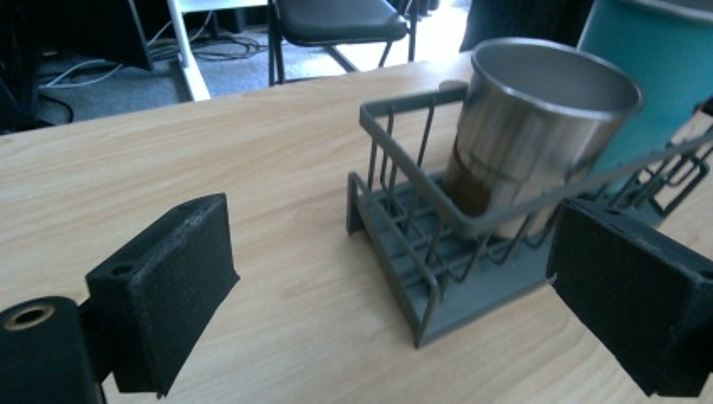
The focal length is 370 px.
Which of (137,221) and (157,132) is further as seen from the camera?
(157,132)

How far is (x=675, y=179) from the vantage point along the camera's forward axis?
33.6 cm

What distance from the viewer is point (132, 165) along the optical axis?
0.297 m

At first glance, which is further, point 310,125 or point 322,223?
point 310,125

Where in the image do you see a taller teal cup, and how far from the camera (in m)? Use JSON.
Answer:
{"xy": [648, 76], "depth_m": 0.180}

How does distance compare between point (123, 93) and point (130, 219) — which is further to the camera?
point (123, 93)

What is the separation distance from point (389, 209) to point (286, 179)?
0.107 metres

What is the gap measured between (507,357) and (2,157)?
403 mm

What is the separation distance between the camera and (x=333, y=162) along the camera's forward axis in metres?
0.318

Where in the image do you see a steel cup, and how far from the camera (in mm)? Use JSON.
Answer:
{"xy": [528, 137], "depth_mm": 156}

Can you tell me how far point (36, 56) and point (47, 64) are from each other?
122mm

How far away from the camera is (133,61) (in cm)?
138.5

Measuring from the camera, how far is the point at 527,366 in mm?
203

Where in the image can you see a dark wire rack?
(396, 244)

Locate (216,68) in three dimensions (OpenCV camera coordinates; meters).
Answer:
(-0.650, -0.620, 1.681)

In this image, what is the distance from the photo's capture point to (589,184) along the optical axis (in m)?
0.165

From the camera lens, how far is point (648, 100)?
18.9 centimetres

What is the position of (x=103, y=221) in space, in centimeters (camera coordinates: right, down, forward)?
(-17.8, 1.3, 25.5)

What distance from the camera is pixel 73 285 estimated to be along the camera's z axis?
0.218m

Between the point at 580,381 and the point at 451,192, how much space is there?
0.125 meters
